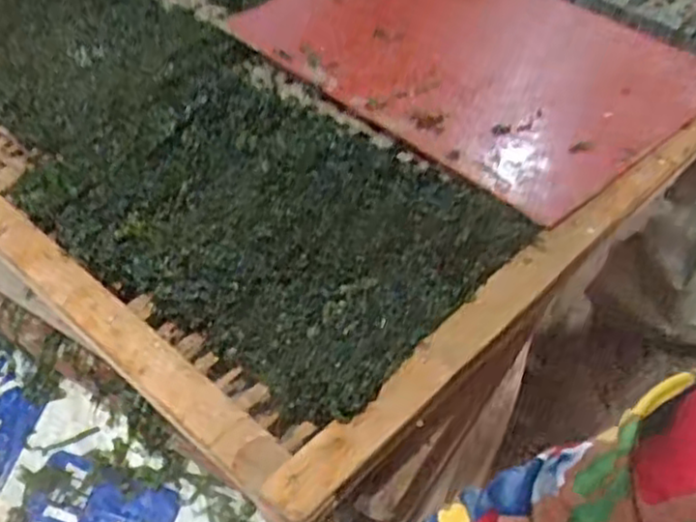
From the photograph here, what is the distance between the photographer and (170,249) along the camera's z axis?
21.95 inches

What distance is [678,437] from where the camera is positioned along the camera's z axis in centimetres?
27.3

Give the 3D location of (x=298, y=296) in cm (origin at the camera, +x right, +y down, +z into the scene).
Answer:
(-3.8, 2.7, 53.1)

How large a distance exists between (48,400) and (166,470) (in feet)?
0.429

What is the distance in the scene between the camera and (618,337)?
159.3 centimetres

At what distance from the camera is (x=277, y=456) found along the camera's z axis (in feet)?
1.453

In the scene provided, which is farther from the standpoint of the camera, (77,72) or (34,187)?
(77,72)

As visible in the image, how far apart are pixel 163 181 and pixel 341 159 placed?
0.152 meters

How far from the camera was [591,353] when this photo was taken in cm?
160.4

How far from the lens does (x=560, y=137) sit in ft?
2.255

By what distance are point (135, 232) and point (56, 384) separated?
17.3cm

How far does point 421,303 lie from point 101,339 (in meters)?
0.231

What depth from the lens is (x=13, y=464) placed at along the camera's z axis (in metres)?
0.582

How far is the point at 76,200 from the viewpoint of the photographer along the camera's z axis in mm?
590

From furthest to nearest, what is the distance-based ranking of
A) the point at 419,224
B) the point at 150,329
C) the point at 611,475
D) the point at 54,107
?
the point at 54,107 → the point at 419,224 → the point at 150,329 → the point at 611,475

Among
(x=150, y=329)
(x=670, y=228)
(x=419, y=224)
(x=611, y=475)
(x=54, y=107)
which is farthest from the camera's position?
(x=670, y=228)

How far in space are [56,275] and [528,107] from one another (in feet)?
1.490

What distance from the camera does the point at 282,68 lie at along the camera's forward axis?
30.17 inches

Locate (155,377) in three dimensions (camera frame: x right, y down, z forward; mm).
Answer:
(-131, 79, 476)

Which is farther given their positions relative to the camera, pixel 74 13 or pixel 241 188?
pixel 74 13

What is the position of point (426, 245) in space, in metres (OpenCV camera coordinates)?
(0.058, -0.010, 0.573)

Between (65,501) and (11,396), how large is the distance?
11.7 centimetres

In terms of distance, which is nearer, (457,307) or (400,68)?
(457,307)
